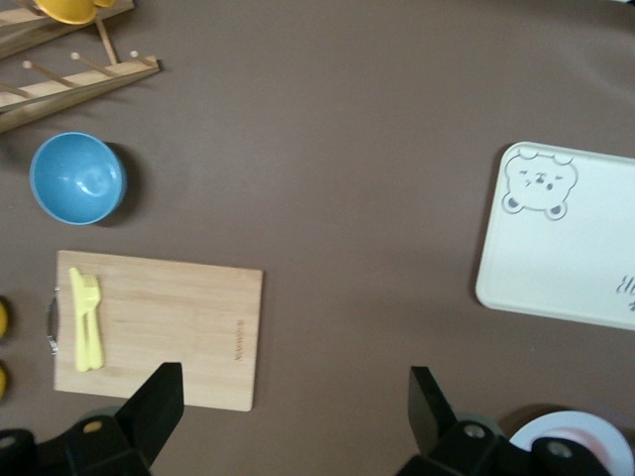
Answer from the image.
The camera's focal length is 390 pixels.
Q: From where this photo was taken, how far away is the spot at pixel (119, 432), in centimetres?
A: Looks like 10.3 centimetres.
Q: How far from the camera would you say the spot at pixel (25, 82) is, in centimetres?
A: 59.9 centimetres.
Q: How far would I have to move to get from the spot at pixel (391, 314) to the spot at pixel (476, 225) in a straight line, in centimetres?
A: Somewhere around 19.8 centimetres.
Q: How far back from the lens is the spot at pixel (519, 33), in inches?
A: The camera is 22.9 inches from the spot at pixel (519, 33).
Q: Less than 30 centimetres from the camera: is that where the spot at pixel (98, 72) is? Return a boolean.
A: false
